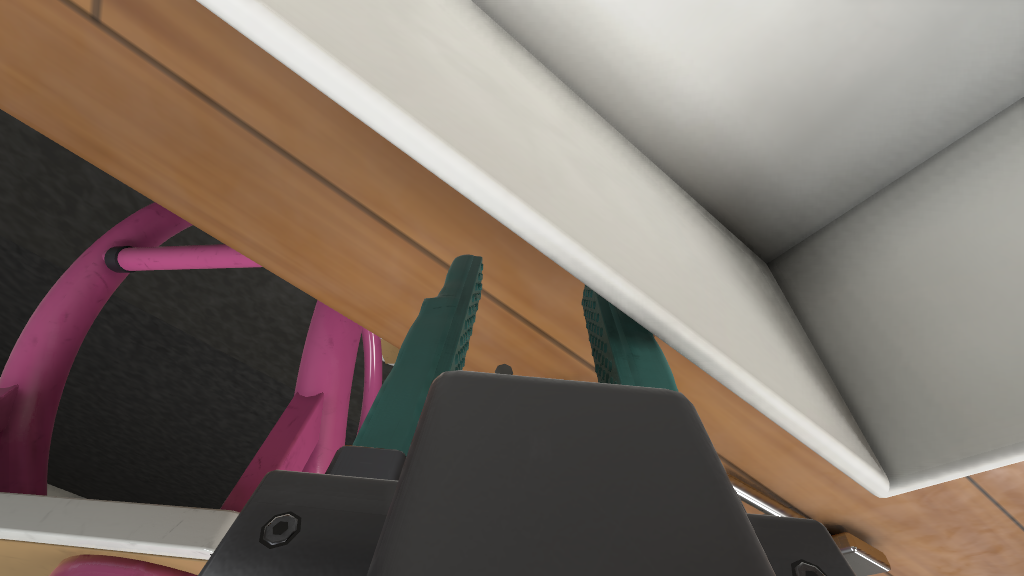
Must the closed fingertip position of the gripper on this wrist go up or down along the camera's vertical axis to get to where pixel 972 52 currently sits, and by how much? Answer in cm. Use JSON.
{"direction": "up", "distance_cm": 9.0}

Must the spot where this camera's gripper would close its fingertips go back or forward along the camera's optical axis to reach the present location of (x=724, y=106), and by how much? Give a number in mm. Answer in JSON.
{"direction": "forward", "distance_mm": 23}

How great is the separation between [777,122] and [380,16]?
0.176 m

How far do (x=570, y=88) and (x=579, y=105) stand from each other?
1.5cm

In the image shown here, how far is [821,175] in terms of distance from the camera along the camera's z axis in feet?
0.670

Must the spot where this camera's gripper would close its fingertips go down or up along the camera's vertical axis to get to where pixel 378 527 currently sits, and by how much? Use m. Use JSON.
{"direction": "down", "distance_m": 0.034}

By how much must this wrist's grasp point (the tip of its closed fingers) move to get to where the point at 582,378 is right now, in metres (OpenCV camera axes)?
(0.048, 0.076, 0.169)

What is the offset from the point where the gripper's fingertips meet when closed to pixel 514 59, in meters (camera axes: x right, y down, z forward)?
(-0.007, -0.087, -0.002)

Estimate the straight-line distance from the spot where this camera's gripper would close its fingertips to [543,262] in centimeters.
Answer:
10.7

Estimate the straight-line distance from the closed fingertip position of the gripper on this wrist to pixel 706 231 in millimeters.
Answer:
88

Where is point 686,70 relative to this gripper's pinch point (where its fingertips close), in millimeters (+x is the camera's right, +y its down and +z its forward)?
(68, -92, 17)

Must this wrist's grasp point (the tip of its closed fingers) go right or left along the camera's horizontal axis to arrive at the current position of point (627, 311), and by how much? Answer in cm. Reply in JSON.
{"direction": "right", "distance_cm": 2.2}

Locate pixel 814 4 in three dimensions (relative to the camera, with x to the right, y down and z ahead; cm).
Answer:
(11.8, -11.1, 16.5)

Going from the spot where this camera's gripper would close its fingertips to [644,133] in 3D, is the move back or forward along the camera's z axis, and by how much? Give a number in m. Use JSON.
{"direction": "forward", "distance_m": 0.036}

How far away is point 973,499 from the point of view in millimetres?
360

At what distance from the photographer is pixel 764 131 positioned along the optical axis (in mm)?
196

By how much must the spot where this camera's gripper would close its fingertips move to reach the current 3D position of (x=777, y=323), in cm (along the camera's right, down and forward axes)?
(10.0, 1.8, 0.5)

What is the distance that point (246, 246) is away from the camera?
30.3cm

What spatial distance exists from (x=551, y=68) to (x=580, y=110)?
2.7 centimetres

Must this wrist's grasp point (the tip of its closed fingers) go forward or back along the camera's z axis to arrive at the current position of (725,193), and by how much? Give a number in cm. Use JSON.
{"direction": "forward", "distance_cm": 4.8}
